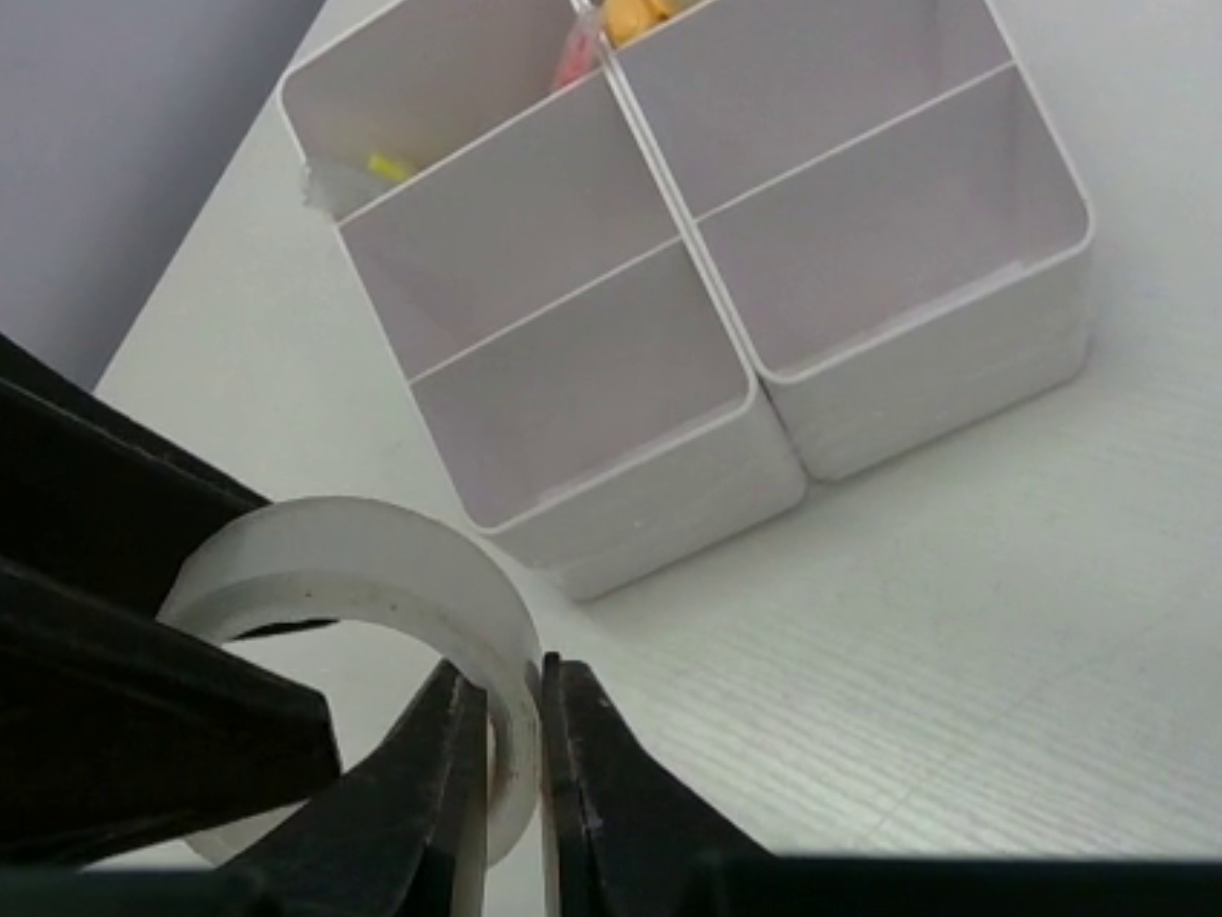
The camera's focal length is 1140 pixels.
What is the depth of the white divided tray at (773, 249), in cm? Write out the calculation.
True size ~ 19.2 cm
Edge pixels: (385, 329), (1007, 40)
Apparent size = sqrt((1007 - 385)**2 + (329 - 40)**2) = 686 px
Distance from the camera = focal length * true size / apparent size = 1140 * 19.2 / 686 = 31.9 cm
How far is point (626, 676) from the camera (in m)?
0.376
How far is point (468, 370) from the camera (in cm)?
34.1
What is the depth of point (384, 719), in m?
0.411
